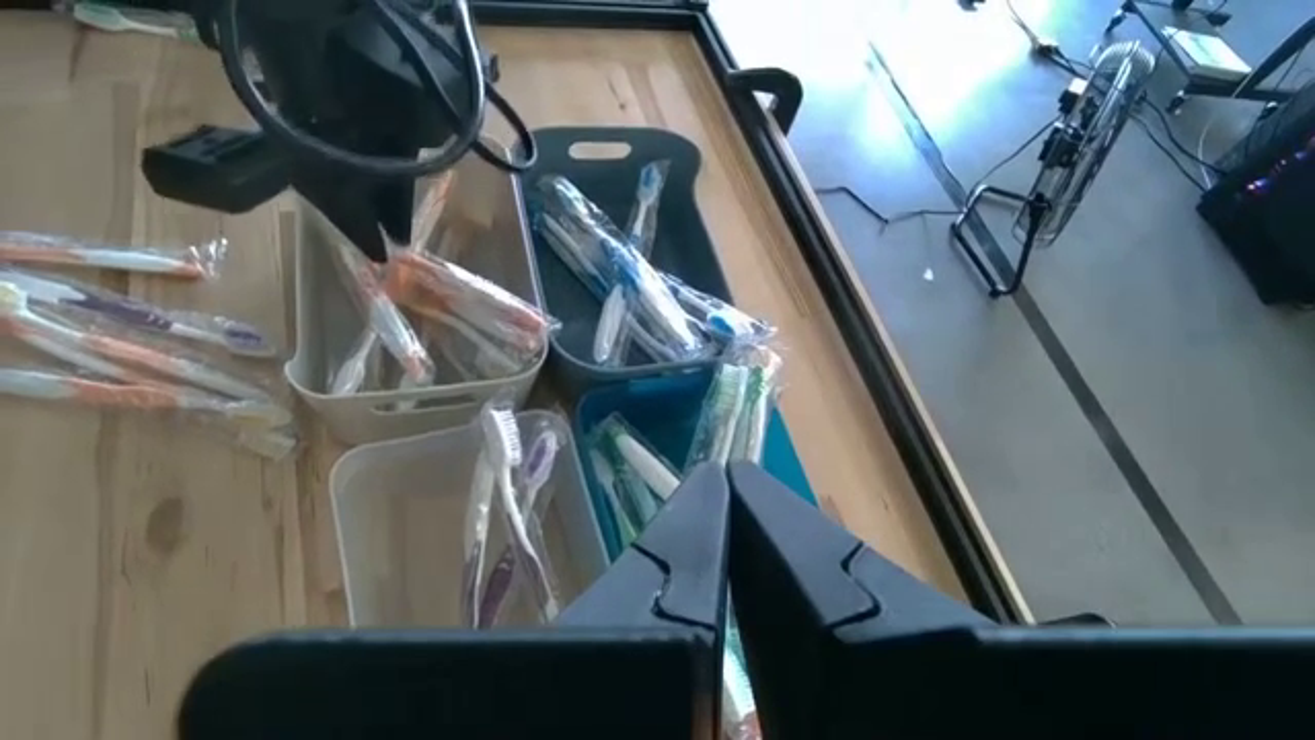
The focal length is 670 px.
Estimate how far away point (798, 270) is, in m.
0.573
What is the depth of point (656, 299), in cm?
44.1
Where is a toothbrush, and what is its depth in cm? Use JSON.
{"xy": [496, 418], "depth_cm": 34.7}
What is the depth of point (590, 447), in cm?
40.3
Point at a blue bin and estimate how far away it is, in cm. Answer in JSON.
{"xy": [660, 401], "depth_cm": 41.1}
